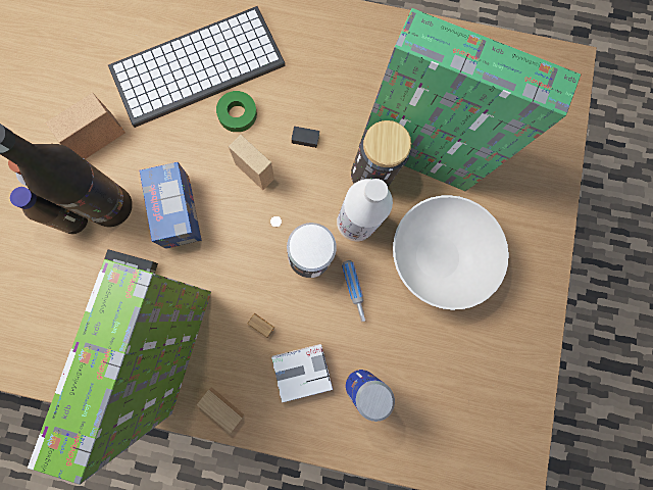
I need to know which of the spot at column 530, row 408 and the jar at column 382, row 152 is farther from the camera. the spot at column 530, row 408
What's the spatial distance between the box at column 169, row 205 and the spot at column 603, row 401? about 157.5 cm
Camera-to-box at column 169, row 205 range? about 66.9 cm
